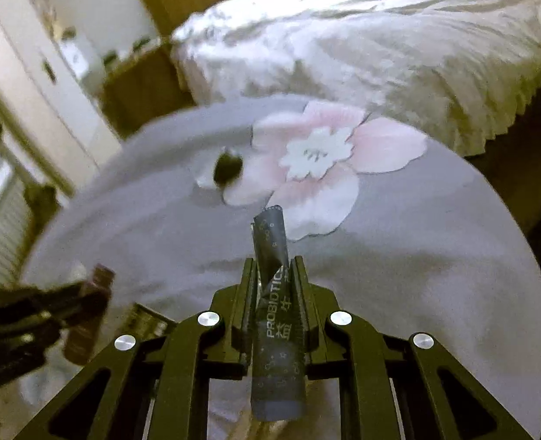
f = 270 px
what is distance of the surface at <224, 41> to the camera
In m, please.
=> Roughly 1.087 meters from the viewpoint.
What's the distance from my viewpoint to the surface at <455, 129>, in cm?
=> That's 36.3 centimeters.
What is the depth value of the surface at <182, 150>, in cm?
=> About 28.8 centimeters.
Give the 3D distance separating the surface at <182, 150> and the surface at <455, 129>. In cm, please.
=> It comes to 43.1 centimeters.
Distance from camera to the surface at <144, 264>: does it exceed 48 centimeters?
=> No.
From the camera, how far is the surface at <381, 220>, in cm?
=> I'd say 15.1 centimeters.
